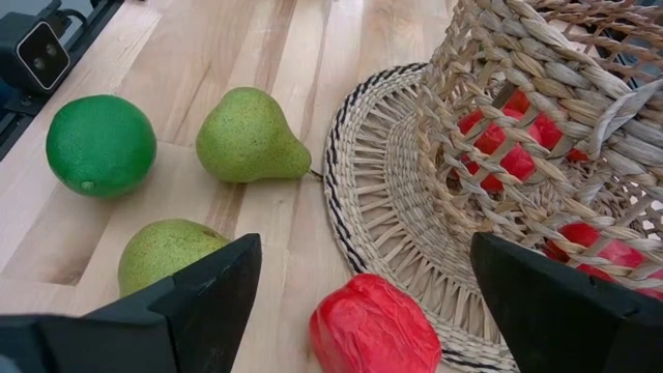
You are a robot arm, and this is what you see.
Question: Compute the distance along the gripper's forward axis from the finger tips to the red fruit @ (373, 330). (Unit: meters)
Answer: 0.062 m more.

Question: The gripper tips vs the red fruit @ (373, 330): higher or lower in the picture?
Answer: The gripper tips are higher in the picture.

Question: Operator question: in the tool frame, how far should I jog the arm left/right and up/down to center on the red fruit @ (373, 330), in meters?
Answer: It's 0.013 m to the right and 0.094 m down in the gripper's frame.

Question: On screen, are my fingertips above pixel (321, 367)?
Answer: Yes.

